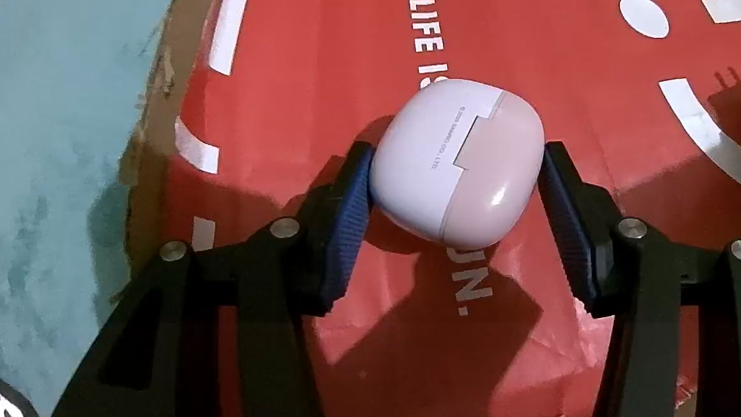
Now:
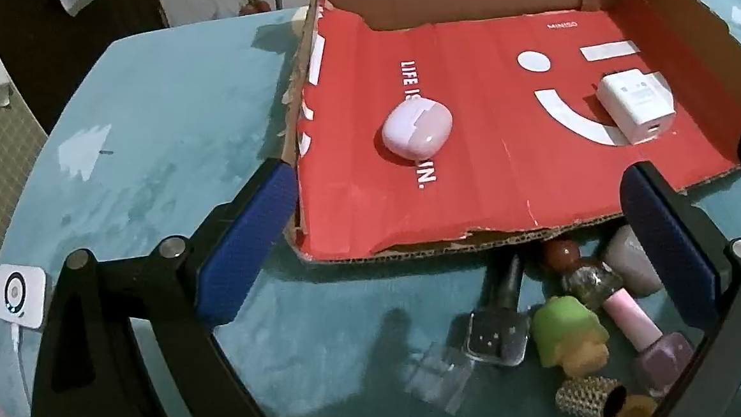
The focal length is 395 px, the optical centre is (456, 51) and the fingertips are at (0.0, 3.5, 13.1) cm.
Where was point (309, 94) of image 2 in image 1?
[209, 98]
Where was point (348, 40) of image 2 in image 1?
out of view
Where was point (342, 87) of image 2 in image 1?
[293, 62]
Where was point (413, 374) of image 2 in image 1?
out of view
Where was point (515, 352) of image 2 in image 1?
out of view
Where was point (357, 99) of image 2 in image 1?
[325, 88]
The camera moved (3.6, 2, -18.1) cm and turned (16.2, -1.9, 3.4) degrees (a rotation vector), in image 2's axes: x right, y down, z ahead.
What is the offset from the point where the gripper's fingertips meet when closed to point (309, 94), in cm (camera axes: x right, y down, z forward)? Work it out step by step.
Same point in image 1: (209, 98)
Lens distortion: large, but it mostly cancels out here
Corrected for the turn = (209, 98) rotated by (-16.2, 1.9, -3.4) degrees = (214, 232)
Disparity in y = 232 - 94 = 138 px
Pixels from centre = 232 - 51 = 181 px
Depth = (focal length * move down - pixels from centre * move ahead) / disparity = (395 * 2 - 181 * (-18.1)) / 138 = (790 - (-3276.1)) / 138 = 4066.1 / 138 = 29.5 cm
Right of the camera: about -11.6 cm
Down from the camera: about 3.4 cm
From the fingertips = (right, down, depth) - fingertips = (-11.6, 3.4, 29.5) - (0.0, 3.5, 13.1) = (-11.6, -0.1, 16.4) cm
Would closing now pinch that exact spot? no
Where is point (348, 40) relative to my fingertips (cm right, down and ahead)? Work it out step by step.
Same point in image 1: out of view, so can't triangulate
Depth: about 36.5 cm
Right of the camera: about -10.3 cm
Down from the camera: about -1.0 cm
From the fingertips = (right, down, depth) - fingertips = (-10.3, -1.0, 36.5) - (0.0, 3.5, 13.1) = (-10.3, -4.5, 23.4) cm
Would closing now pinch that exact spot? no
